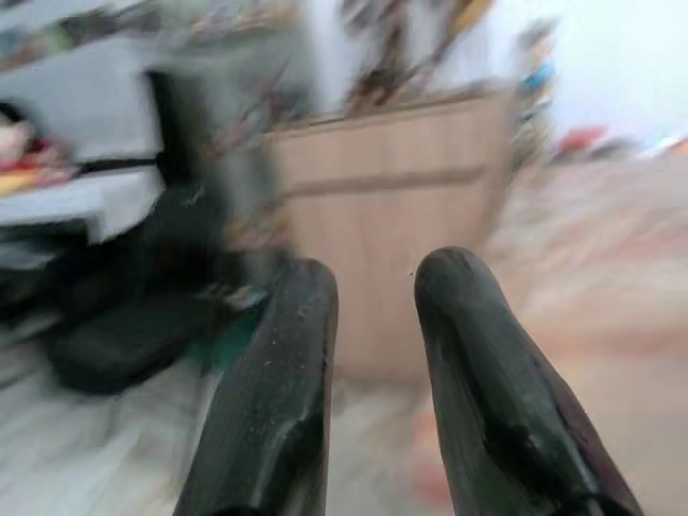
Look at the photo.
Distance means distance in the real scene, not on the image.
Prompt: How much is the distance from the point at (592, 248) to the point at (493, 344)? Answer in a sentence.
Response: The point at (493, 344) lies at a distance from the point at (592, 248) of about 423 mm.

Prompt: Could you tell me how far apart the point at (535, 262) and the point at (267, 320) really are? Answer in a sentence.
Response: Between the point at (535, 262) and the point at (267, 320), the distance is 392 mm.

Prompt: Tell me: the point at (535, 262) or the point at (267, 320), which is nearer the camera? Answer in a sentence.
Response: Between the point at (535, 262) and the point at (267, 320), the one closer to the camera is the point at (267, 320).

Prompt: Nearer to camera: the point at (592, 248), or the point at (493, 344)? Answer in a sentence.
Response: Of the point at (592, 248) and the point at (493, 344), the shallower in depth is the point at (493, 344).

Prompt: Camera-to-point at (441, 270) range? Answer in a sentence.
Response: The point at (441, 270) lies at roughly 93 mm from the camera.

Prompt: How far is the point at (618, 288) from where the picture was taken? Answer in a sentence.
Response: The point at (618, 288) is at a depth of 343 mm.

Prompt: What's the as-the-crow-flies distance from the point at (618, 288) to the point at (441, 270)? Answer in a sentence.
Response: Taking depth into account, the point at (618, 288) and the point at (441, 270) are 318 mm apart.

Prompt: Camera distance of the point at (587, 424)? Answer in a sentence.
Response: The range from the camera to the point at (587, 424) is 61 mm.

